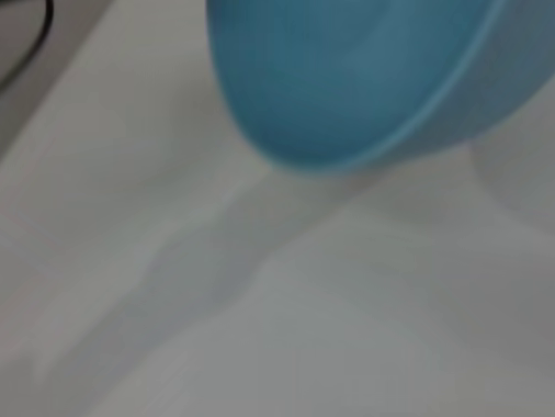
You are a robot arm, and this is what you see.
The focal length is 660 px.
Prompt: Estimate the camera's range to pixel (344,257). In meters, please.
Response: Approximately 0.381 m.

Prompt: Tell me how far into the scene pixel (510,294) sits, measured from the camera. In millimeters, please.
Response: 316 mm from the camera.

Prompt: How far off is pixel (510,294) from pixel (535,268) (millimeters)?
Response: About 17 mm.

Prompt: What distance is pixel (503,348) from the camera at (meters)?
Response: About 0.303 m.

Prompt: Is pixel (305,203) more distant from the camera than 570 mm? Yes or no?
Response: No.

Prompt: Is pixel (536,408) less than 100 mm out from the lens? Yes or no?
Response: No.

